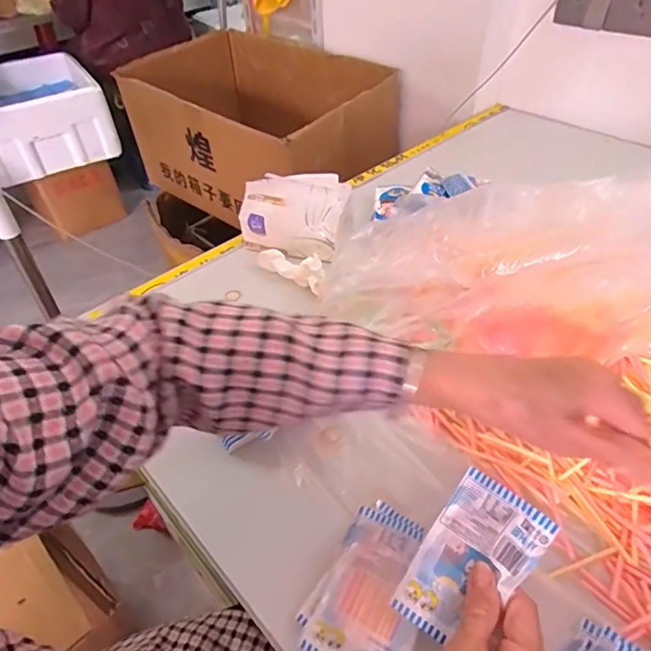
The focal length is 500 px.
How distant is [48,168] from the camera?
1.536m

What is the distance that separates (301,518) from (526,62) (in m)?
0.849

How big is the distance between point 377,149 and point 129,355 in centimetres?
84.5

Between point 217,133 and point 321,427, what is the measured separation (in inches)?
26.92

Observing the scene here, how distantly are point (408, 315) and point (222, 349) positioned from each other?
0.701 ft

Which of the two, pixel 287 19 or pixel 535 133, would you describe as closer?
pixel 535 133

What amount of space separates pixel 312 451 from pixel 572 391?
0.747 ft

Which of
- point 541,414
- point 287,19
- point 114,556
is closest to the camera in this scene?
point 541,414

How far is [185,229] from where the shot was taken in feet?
3.864

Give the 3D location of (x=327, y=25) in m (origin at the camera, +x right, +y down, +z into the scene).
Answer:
(0.004, -0.665, 1.109)

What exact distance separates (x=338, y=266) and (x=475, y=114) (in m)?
0.605

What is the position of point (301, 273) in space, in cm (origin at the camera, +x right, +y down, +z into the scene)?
(-2.8, -6.1, 58.6)

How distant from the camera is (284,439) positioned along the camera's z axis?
0.450 meters

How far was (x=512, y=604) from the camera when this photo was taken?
0.947ft

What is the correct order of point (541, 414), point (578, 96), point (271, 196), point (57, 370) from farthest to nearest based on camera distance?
1. point (578, 96)
2. point (271, 196)
3. point (541, 414)
4. point (57, 370)

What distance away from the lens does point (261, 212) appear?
618mm

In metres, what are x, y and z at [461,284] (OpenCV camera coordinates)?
(0.120, -0.037, 0.441)

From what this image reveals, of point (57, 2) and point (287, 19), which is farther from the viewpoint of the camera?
point (57, 2)

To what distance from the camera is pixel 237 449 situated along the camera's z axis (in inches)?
17.41

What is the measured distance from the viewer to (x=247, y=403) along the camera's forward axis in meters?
0.319

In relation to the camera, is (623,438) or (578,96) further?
(578,96)

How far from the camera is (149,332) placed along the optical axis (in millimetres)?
305

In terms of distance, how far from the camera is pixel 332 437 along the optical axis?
443mm
